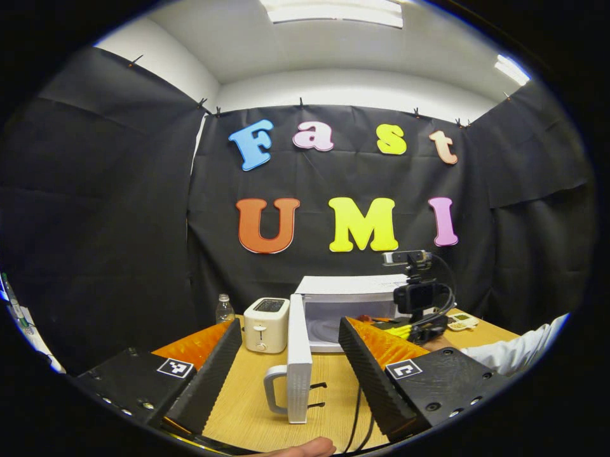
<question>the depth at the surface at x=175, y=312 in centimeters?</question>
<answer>71.2 centimetres</answer>
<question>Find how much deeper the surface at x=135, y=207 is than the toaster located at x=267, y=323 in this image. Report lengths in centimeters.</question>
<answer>12.2 centimetres</answer>
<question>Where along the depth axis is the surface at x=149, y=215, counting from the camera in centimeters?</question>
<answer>65.7 centimetres</answer>
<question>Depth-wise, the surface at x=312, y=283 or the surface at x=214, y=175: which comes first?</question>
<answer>the surface at x=312, y=283</answer>
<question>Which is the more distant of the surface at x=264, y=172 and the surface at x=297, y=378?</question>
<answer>the surface at x=264, y=172</answer>
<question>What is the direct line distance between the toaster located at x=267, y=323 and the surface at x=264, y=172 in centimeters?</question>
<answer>78.1 centimetres</answer>
